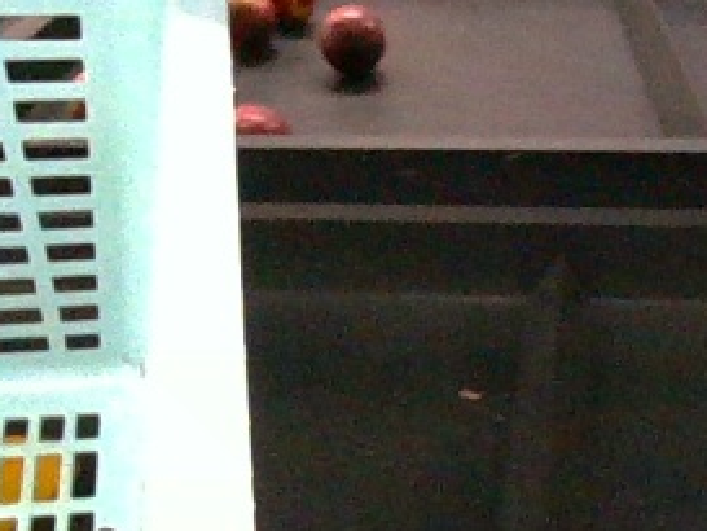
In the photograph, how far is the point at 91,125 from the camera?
365mm

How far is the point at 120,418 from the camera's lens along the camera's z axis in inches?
16.28

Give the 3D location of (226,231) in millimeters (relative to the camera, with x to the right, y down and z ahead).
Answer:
(-28, -7, 240)

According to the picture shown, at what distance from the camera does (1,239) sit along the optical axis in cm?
38.5

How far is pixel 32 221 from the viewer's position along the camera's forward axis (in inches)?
15.03

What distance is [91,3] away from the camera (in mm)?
342

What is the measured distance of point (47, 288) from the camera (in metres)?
0.41

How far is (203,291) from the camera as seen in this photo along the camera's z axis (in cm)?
22.6

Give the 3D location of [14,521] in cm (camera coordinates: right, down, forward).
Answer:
(-12.2, 9.3, 38.1)

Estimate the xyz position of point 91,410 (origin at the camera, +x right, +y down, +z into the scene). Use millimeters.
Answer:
(-102, 58, 417)

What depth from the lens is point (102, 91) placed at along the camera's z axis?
1.176 feet

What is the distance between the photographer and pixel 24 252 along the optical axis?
0.40 meters
